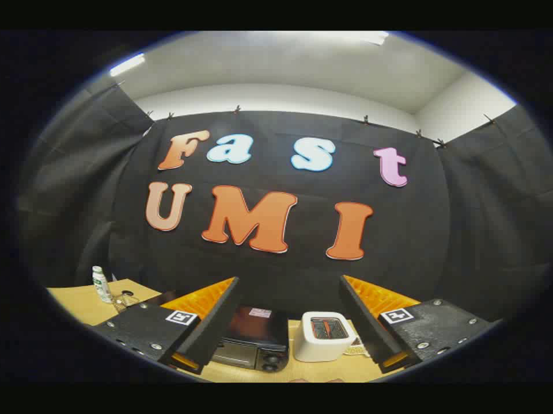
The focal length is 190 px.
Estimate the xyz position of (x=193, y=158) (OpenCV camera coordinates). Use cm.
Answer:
(-43.4, -28.9, 89.2)

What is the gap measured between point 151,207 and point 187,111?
148.9cm

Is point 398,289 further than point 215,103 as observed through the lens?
No

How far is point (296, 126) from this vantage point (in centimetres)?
86.5

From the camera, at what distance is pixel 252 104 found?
5.357ft

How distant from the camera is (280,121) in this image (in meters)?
0.883

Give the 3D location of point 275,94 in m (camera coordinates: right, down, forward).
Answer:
(-0.037, -1.377, 1.662)

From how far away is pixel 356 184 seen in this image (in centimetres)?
76.1

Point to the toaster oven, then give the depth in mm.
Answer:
(252, 339), 330 mm

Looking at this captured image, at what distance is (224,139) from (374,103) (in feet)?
5.933

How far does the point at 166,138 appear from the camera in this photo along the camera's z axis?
0.975m

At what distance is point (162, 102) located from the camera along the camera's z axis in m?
1.760

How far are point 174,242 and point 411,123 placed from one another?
99.03 inches

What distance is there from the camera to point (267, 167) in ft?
2.705

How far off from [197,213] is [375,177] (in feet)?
2.720

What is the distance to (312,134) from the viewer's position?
0.845 m

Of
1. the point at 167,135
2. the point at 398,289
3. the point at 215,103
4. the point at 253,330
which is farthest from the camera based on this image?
the point at 215,103

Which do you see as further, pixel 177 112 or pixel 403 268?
pixel 177 112
